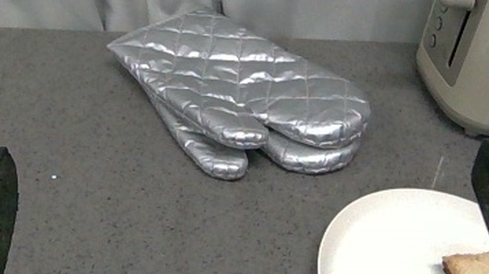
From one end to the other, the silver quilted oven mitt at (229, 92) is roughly 282mm.
